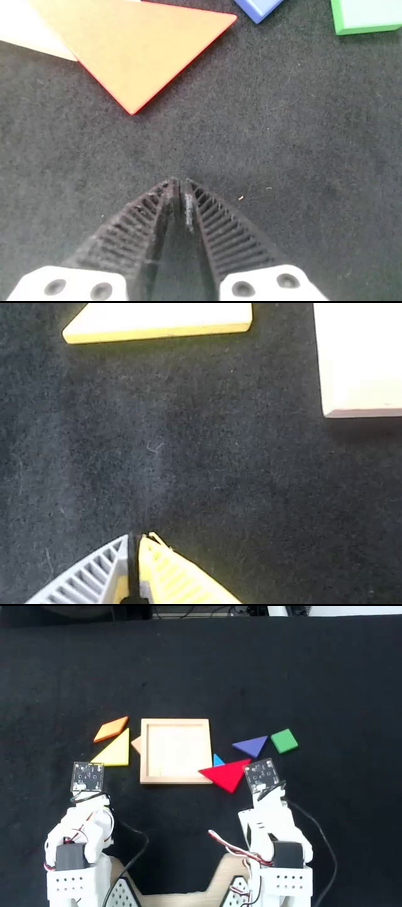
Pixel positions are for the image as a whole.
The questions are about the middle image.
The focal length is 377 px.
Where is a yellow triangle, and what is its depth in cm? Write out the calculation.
Pixel: (161, 316)
Edge pixels: (72, 319), (252, 307)
Apparent size = √((252 − 72)² + (319 − 307)²) = 180 px
Real size ≈ 6.4 cm
Depth = focal length × real size / apparent size = 377 × 6.4 / 180 = 13.4 cm
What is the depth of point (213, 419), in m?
0.134
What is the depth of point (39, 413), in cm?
13.7
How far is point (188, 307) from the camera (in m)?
0.134
